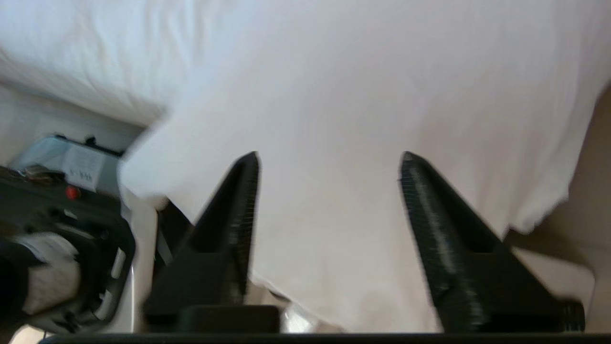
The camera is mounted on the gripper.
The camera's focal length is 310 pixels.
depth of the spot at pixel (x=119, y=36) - 42 centimetres
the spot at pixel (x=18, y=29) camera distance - 44 centimetres
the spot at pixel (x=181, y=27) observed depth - 41 centimetres
